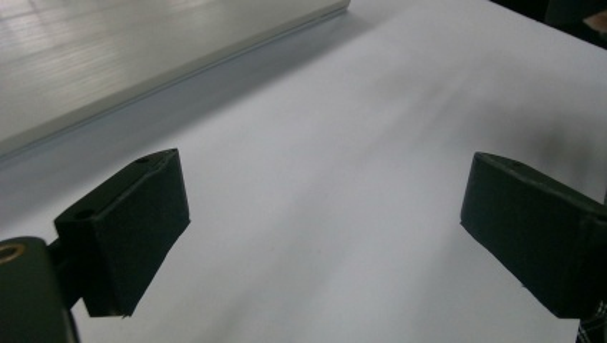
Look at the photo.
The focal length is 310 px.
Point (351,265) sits 18 centimetres from the camera.
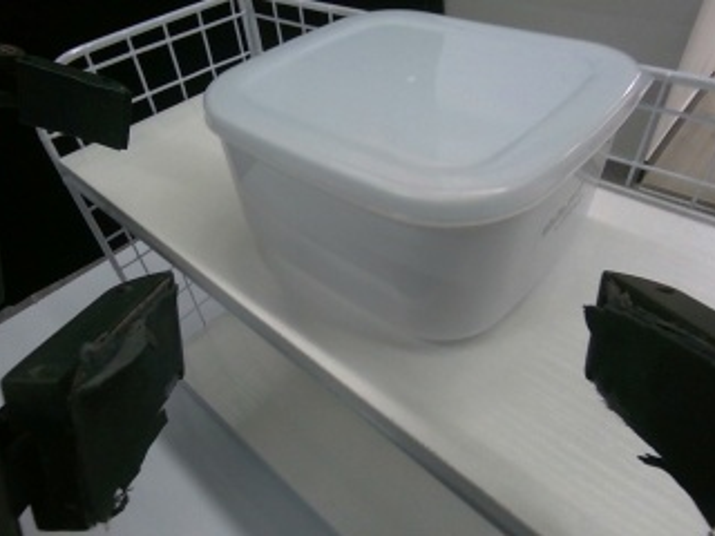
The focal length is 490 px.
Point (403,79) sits 17 centimetres from the camera.
